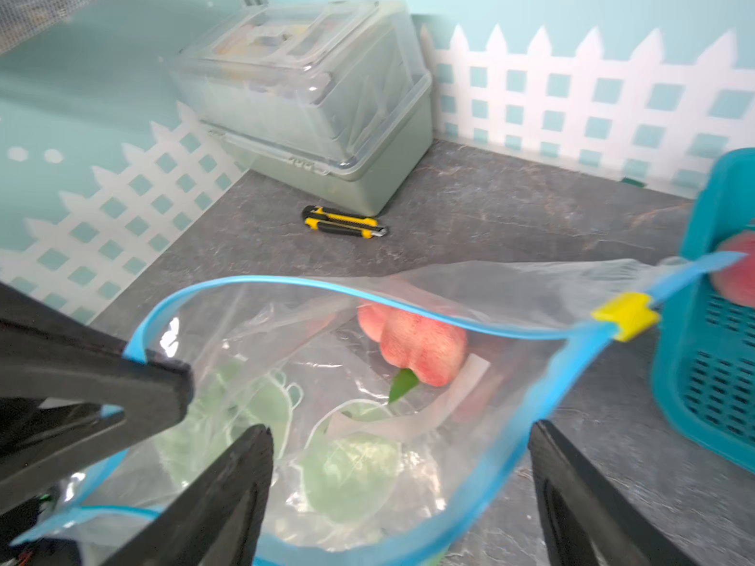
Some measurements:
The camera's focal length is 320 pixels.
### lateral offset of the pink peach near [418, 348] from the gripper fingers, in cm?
Estimate: 1.8 centimeters right.

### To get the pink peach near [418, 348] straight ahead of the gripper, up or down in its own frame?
Shift down.

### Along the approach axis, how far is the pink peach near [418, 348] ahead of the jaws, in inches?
Roughly 7.6 inches ahead of the tips.

